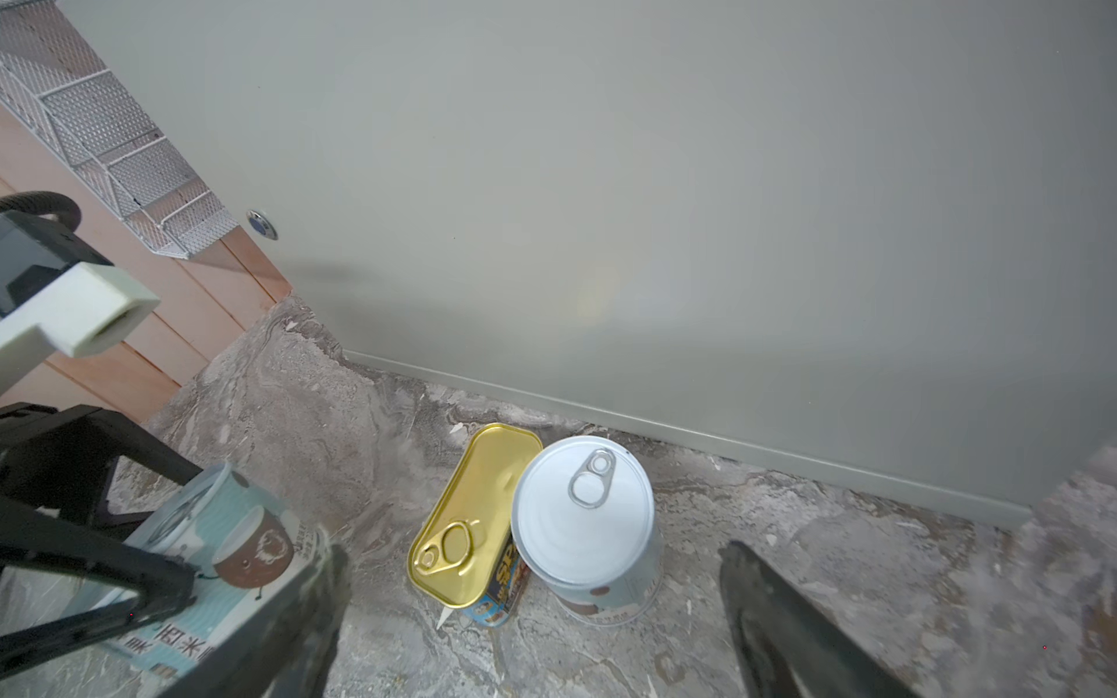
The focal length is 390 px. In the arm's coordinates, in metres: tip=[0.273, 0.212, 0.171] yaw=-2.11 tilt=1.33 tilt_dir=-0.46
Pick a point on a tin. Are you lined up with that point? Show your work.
Tin: pixel (467, 568)
Going straight down, the gripper lands at: (628, 691)
Offset right in the image ~ -0.071 m
Offset up in the image ~ 0.046 m
Image right, in the arm's axes = (cos(yaw), sin(yaw)) = (cos(-2.11), sin(-2.11)) = (-0.513, -0.858)
Image up, in the arm's axes = (-sin(yaw), cos(yaw)) = (0.858, -0.513)
Move = offset right * image right + offset up * image up = -0.071 * (-0.513, -0.858) + 0.046 * (0.858, -0.513) = (0.076, 0.037) m
New position = tip + move = (0.273, 0.212) + (0.076, 0.037) = (0.349, 0.249) m
Distance to move = sqrt(0.076**2 + 0.037**2) = 0.085 m
Lined up (within 0.02 m)? 0.085 >= 0.02, so no
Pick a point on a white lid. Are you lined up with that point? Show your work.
White lid: pixel (579, 544)
Going straight down, the gripper lands at: (628, 691)
Offset right in the image ~ -0.006 m
Offset up in the image ~ 0.044 m
Image right, in the arm's axes = (cos(yaw), sin(yaw)) = (cos(-2.11), sin(-2.11)) = (-0.513, -0.858)
Image up, in the arm's axes = (-sin(yaw), cos(yaw)) = (0.858, -0.513)
Move = offset right * image right + offset up * image up = -0.006 * (-0.513, -0.858) + 0.044 * (0.858, -0.513) = (0.041, -0.017) m
New position = tip + move = (0.273, 0.212) + (0.041, -0.017) = (0.314, 0.195) m
Distance to move = sqrt(0.041**2 + (-0.017)**2) = 0.044 m
Lined up (within 0.02 m)? 0.044 >= 0.02, so no
